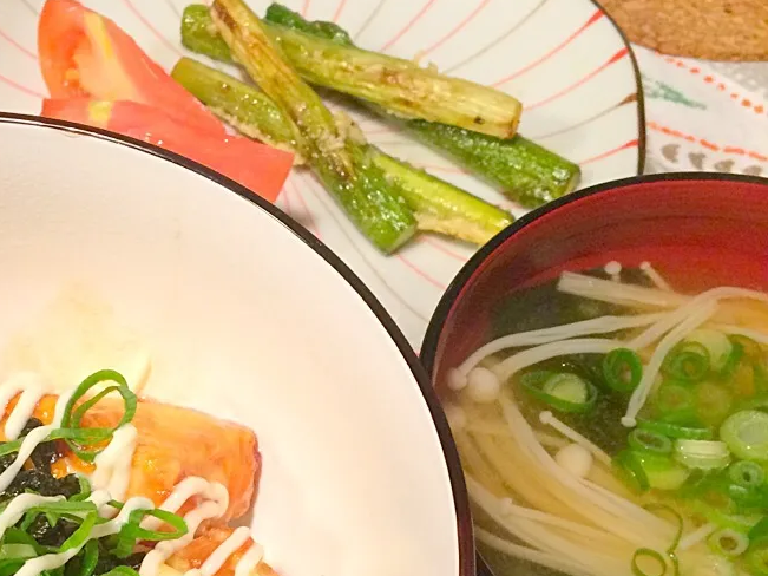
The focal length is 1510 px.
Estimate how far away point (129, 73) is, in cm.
33.3
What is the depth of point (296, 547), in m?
0.255
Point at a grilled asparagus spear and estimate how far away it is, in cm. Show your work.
Position in the image: (281, 132)
Opposite edges: (172, 71), (498, 231)
Size in the image = √((498 - 172)² + (231 - 71)²) = 363 px
Physical size ≈ 8.0 cm
Distance from the camera = focal length · physical size / size in the image = 1510 · 8.0 / 363 = 33.3 cm
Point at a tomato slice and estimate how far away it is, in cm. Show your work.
Position in the image: (182, 139)
Opposite edges: (47, 99), (286, 175)
Size in the image = √((286 - 47)² + (175 - 99)²) = 251 px
Physical size ≈ 5.3 cm
Distance from the camera = focal length · physical size / size in the image = 1510 · 5.3 / 251 = 31.9 cm
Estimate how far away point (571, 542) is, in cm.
25.9
